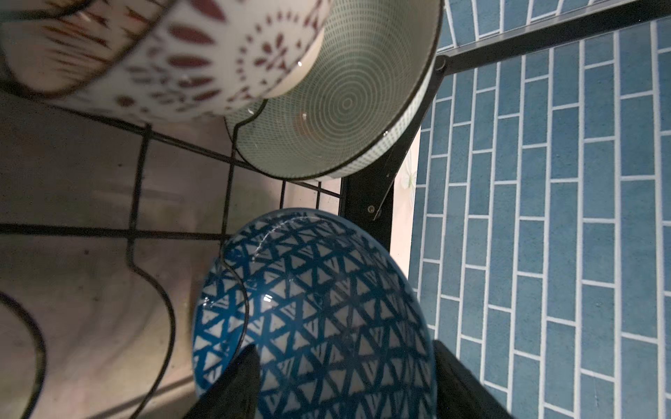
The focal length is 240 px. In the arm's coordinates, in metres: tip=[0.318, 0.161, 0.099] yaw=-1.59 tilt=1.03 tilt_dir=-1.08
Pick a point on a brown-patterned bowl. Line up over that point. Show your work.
Brown-patterned bowl: at (201, 66)
Going straight down, the gripper lands at: (250, 313)
Error right in the picture ≈ -0.053 m
Error up in the picture ≈ 0.081 m
Picture right, in the arm's axes = (cos(yaw), sin(yaw)) = (cos(-1.59), sin(-1.59)) = (-0.019, -1.000)
Picture up, in the arm's axes = (-sin(yaw), cos(yaw)) = (1.000, -0.019)
Move = error right × picture right + error up × picture up = -0.053 × (-0.019, -1.000) + 0.081 × (1.000, -0.019) = (0.082, 0.051) m
Goal = tip + move = (0.318, 0.161) + (0.082, 0.051) = (0.400, 0.212) m
Distance to move = √(0.082² + 0.051²) = 0.097 m
Lined up already (within 0.02 m)? 0.097 ≥ 0.02, so no
